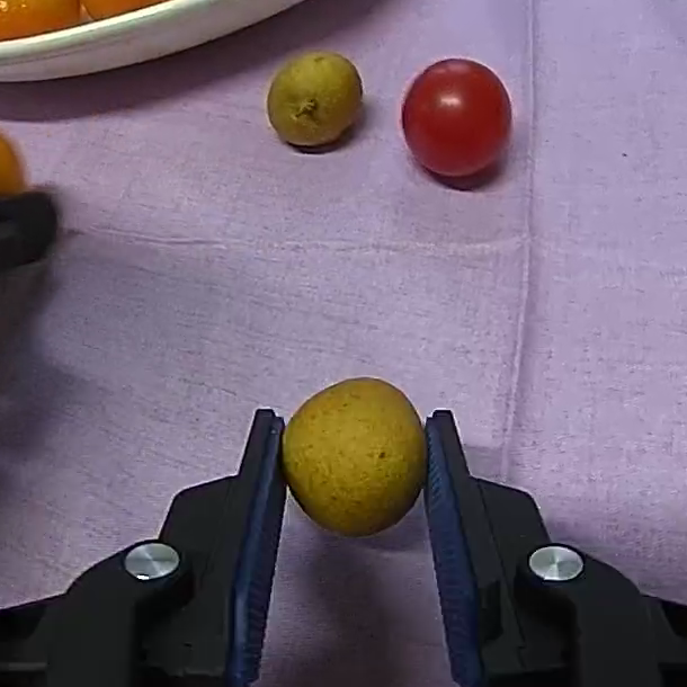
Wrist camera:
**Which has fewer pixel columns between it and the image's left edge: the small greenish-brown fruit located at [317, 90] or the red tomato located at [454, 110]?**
the small greenish-brown fruit

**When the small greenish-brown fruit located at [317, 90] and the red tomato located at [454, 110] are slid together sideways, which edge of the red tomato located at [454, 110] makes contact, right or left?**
left

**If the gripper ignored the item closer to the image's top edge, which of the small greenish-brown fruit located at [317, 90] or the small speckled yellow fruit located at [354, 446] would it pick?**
the small speckled yellow fruit

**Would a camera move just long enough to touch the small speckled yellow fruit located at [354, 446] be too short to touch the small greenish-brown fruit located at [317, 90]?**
yes

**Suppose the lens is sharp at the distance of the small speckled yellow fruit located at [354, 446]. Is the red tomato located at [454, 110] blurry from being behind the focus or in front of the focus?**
behind the focus

